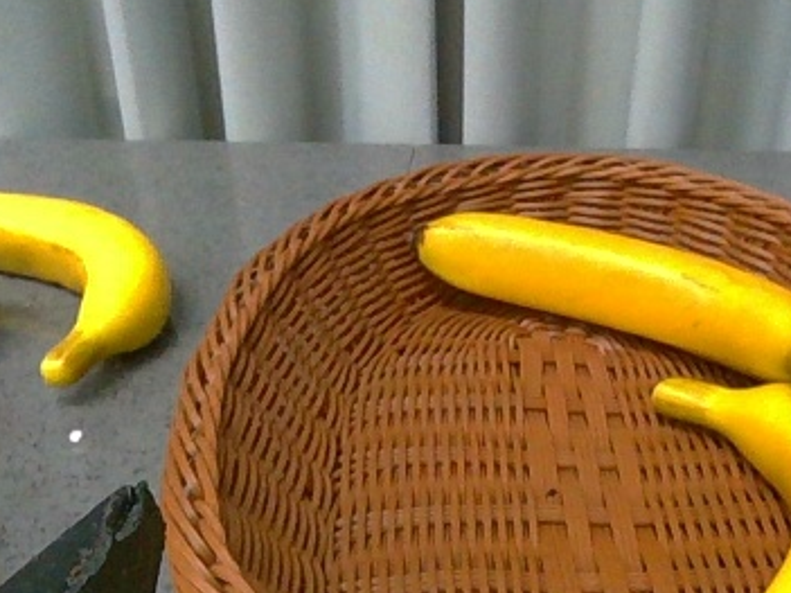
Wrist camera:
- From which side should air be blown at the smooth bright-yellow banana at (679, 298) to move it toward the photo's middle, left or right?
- Right.
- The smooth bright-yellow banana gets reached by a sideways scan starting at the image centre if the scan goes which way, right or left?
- Right.
